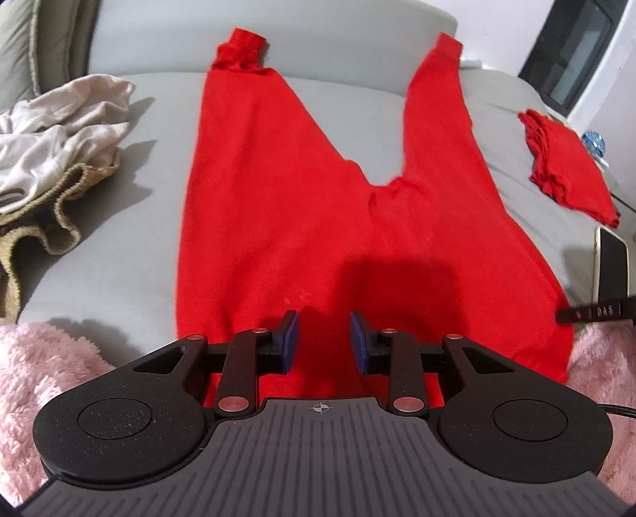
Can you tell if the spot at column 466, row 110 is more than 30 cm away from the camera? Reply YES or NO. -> YES.
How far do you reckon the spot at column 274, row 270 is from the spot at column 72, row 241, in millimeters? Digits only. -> 182
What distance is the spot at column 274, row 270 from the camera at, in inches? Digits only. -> 8.1
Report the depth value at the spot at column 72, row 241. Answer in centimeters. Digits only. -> 18.6
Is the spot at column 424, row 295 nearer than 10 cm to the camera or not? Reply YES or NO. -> NO.
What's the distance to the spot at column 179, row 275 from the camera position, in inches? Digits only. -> 7.5
